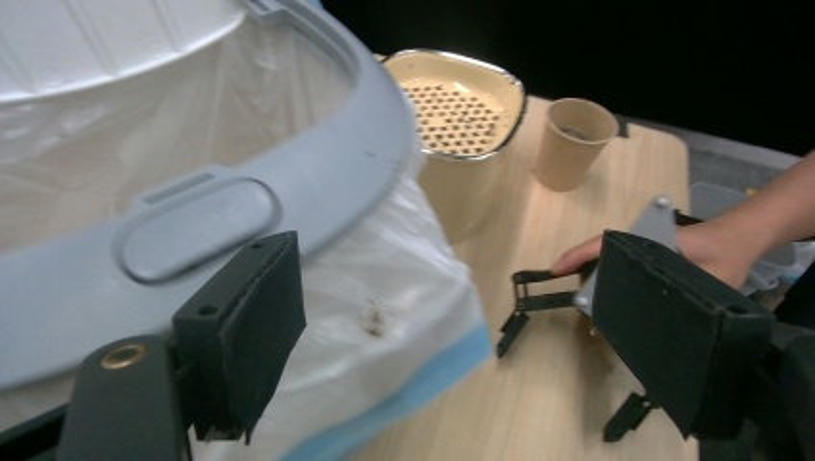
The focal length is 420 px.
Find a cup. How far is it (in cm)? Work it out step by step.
Location: (573, 148)
Endpoints: (540, 179), (595, 103)
Size in the image = √((595 - 540)² + (179 - 103)²) = 94 px
Physical size ≈ 9.9 cm
Depth = focal length × physical size / size in the image = 420 × 9.9 / 94 = 44.2 cm
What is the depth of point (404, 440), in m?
0.309
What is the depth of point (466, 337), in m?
0.157
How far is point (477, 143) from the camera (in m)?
0.365
